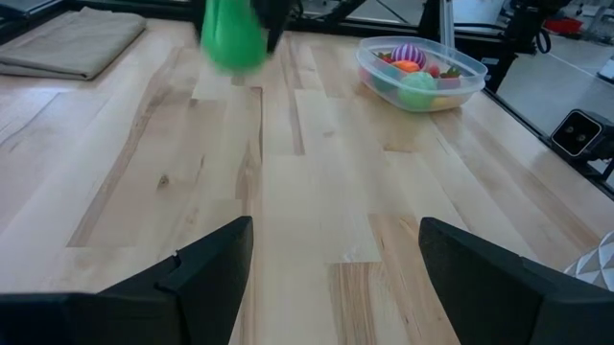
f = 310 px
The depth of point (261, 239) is 0.239 meters.
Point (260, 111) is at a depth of 0.386 meters.
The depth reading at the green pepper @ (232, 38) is 0.217 meters.
